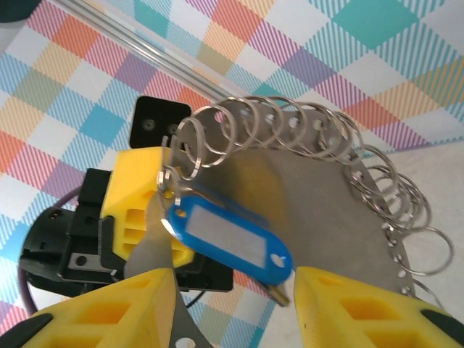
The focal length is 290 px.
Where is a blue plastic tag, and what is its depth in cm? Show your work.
Position in the image: (218, 233)
Endpoints: (169, 209), (291, 269)
Size in the image = √((291 − 169)² + (269 − 209)²) = 136 px
True size ≈ 4.8 cm
Distance from the camera = focal length × true size ÷ size in the image = 290 × 4.8 ÷ 136 = 10.2 cm
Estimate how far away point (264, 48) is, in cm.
58.7
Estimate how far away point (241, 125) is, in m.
0.107
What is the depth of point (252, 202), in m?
0.113
